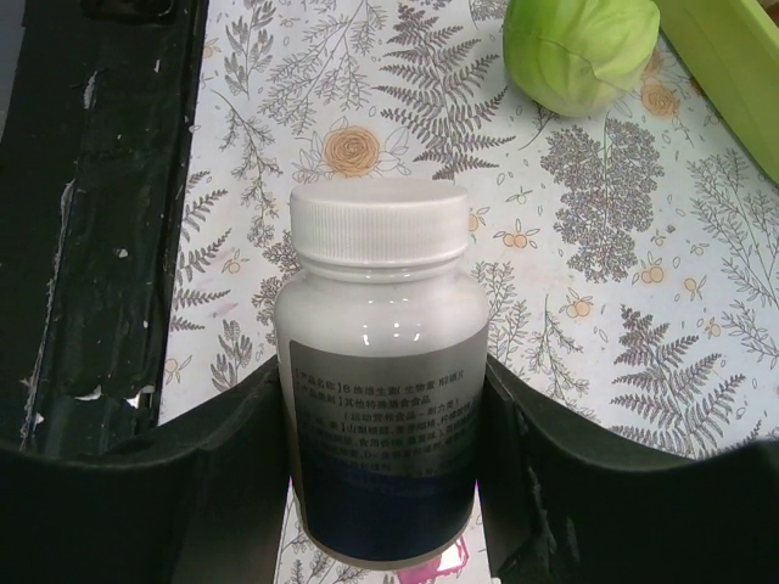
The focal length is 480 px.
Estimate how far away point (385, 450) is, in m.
0.099
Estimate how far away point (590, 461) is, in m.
0.064
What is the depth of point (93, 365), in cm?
29.8
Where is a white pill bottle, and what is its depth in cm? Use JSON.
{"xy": [382, 315], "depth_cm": 9.2}
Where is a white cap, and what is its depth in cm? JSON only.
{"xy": [369, 222], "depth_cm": 8.7}
